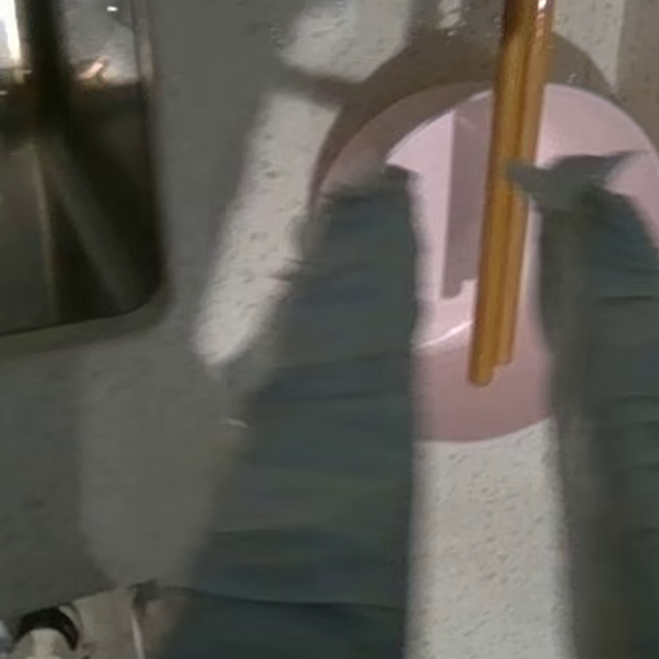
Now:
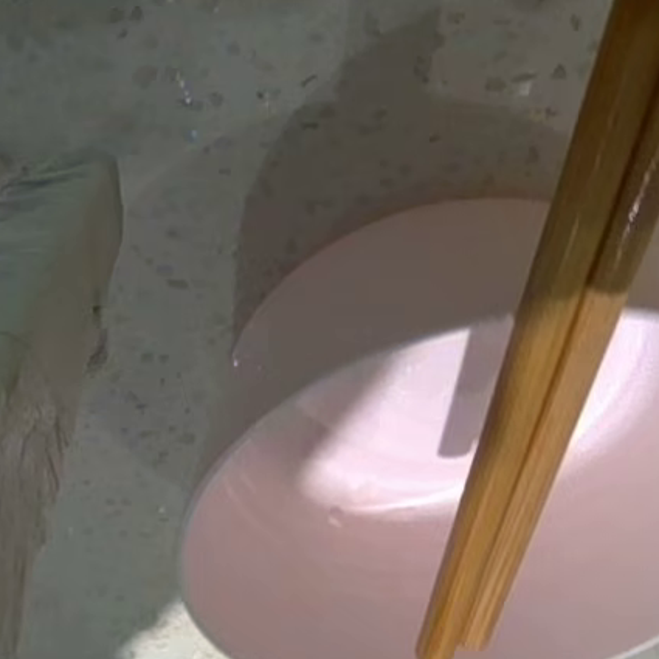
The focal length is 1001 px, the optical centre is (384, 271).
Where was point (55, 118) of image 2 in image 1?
[201, 61]
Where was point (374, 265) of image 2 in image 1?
[397, 117]
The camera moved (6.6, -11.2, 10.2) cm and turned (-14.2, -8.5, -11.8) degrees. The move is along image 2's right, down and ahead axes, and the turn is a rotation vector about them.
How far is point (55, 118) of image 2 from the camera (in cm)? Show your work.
Match in image 1: (201, 61)
Lens distortion: small
With the camera's turn undone = (201, 61) rotated by (14.2, 8.5, 11.8) degrees = (419, -233)
Parallax in x = 419 − 55 = 364 px
Pixels from centre = 419 − 384 = 35 px
Depth = (focal length × move right − pixels from centre × move ahead) / parallax = (1001 × 6.6 − 35 × 10.2) / 364 = (6606.6 − 357) / 364 = 6249.6 / 364 = 17.2 cm
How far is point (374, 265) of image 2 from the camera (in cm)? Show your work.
Match in image 1: (397, 117)
Lens distortion: small
With the camera's turn undone = (397, 117) rotated by (14.2, 8.5, 11.8) degrees = (615, -133)
Parallax in y = -133 − 265 = -398 px
Pixels from centre = -133 − 271 = -404 px
Depth = (focal length × move down − pixels from centre × move ahead) / parallax = (1001 × (-11.2) − (-404) × 10.2) / (-398) = (-11211.2 − (-4120.8)) / (-398) = -7090.4 / (-398) = 17.8 cm
